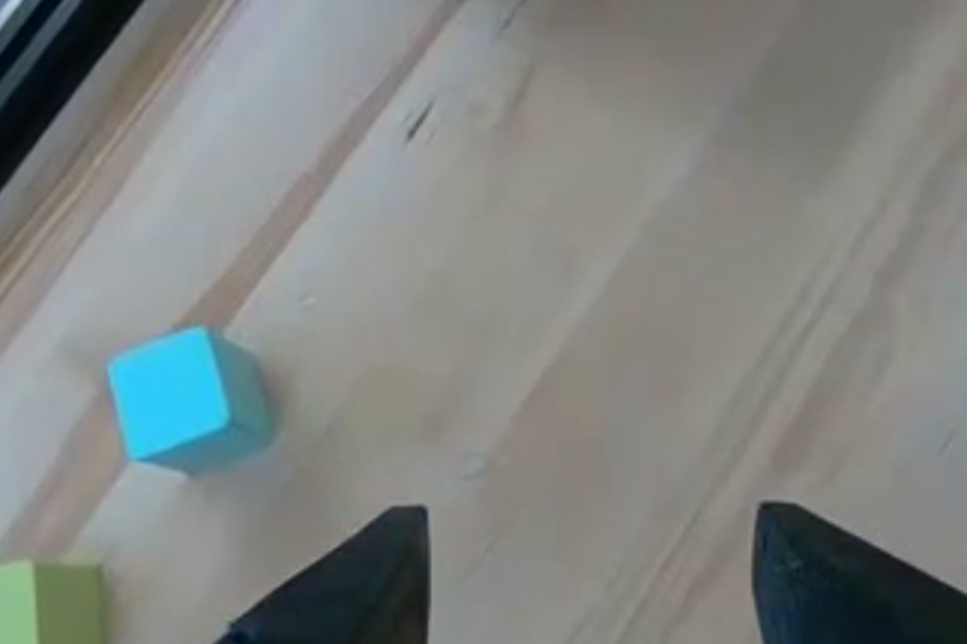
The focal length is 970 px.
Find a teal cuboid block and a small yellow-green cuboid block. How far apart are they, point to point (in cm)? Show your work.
Teal cuboid block: at (187, 381), depth: about 25.7 cm
Small yellow-green cuboid block: at (19, 612), depth: about 25.1 cm
Offset in the image plane: about 7.3 cm
Depth offset = 25.7 - 25.1 = 0.6 cm
Total distance = sqrt(offset in the image plane^2 + depth offset^2) = sqrt(7.3^2 + 0.6^2) = 7.3 cm
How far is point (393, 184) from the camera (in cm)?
29.2
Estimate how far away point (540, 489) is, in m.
0.267
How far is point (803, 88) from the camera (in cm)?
27.9
